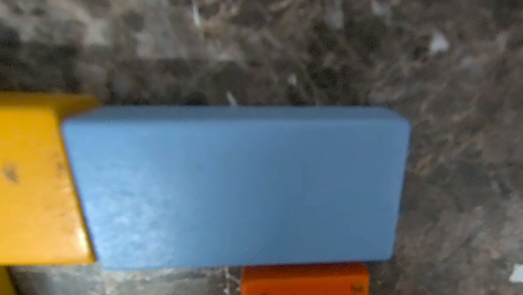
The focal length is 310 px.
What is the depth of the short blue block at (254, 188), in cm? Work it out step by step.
Real span: about 6.1 cm
Opposite edges: (76, 188), (401, 188)
Span in pixels = 401 - 76 = 325 px
Distance = focal length * real span / span in pixels = 310 * 6.1 / 325 = 5.8 cm
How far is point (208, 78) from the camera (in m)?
0.064
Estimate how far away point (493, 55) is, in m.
0.067
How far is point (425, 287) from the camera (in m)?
0.090
